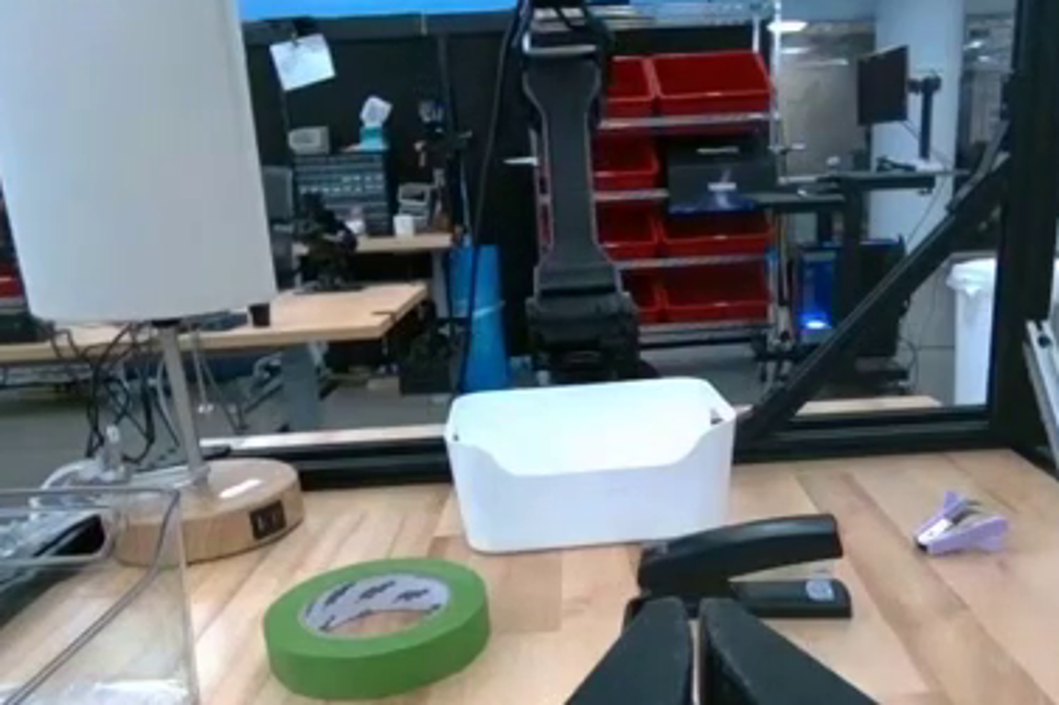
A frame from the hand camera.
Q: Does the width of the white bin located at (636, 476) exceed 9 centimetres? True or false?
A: true
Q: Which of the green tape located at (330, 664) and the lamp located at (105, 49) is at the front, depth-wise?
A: the green tape
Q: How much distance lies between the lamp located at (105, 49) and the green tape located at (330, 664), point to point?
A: about 38 centimetres
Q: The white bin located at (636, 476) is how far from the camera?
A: about 60 centimetres
